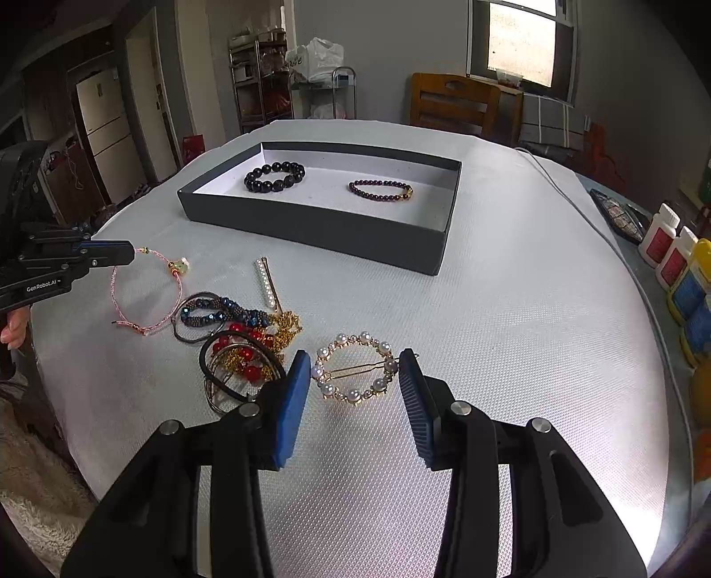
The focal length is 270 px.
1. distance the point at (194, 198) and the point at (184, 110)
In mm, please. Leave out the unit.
2370
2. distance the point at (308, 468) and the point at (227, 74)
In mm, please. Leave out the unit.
2860
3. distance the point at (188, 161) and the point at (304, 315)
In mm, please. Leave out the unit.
2482
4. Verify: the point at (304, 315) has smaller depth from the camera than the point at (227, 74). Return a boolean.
True
